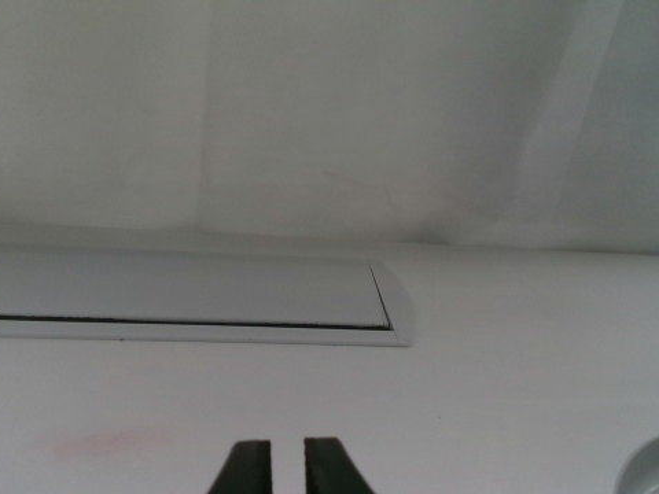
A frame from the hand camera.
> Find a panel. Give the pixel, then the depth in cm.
(172, 292), 45.7 centimeters
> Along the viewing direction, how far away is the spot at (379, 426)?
36.1 centimeters
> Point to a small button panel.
small button panel not visible
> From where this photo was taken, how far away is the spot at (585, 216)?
59.1 centimeters
